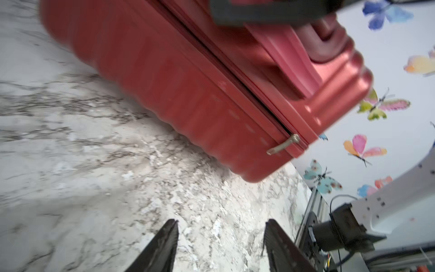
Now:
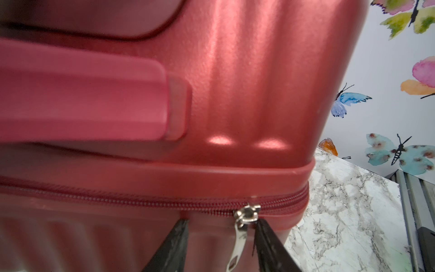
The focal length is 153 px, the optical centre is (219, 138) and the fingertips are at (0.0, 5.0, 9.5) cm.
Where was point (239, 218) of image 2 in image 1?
[293, 136]
